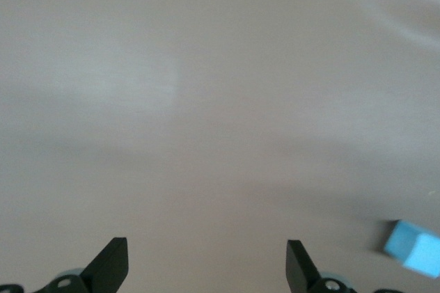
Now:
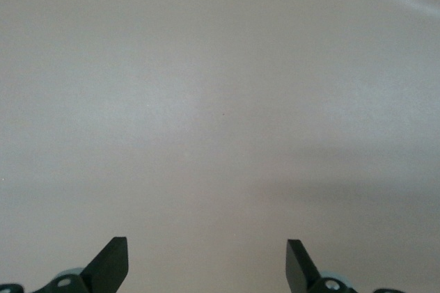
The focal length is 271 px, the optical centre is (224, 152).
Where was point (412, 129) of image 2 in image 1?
[358, 169]
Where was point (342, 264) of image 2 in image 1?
out of view
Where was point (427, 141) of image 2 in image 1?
[373, 186]
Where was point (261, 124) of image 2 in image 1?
[181, 130]
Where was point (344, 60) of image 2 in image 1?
[293, 71]
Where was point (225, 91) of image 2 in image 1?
[145, 83]
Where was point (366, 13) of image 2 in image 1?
[329, 18]
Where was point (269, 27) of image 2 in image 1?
[209, 14]
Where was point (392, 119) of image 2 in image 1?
[337, 153]
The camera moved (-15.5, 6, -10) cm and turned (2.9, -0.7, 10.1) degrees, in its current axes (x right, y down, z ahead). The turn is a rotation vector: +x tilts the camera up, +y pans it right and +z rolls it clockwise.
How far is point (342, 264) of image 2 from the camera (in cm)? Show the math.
Same point in image 1: out of view, so can't triangulate
Estimated depth ~ 60.6 cm
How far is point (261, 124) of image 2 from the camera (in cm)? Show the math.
Same point in image 1: (181, 130)
Lens distortion: small
Without the rotation = (181, 130) rotated by (-2.9, 0.7, -10.1) degrees = (182, 151)
Disparity in x = 182 - 261 = -79 px
Pixels from centre = 182 - 224 = -42 px
Depth = (focal length * move right - pixels from centre * move ahead) / disparity = (271 * (-15.5) - (-42) * (-10)) / (-79) = (-4200.5 - 420) / (-79) = -4620.5 / (-79) = 58.5 cm
